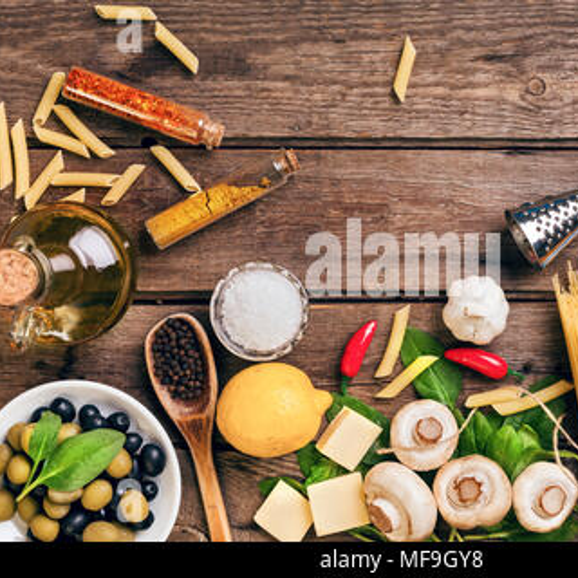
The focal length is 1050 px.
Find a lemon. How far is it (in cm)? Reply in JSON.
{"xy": [270, 410], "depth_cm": 76.9}
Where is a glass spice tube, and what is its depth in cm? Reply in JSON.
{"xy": [141, 107], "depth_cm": 81.2}
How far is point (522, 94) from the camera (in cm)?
83.2
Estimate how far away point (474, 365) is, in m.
0.817
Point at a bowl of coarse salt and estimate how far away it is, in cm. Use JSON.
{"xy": [259, 311], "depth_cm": 78.9}
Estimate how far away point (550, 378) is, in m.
0.826
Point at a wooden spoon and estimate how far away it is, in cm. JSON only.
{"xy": [195, 425], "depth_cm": 80.7}
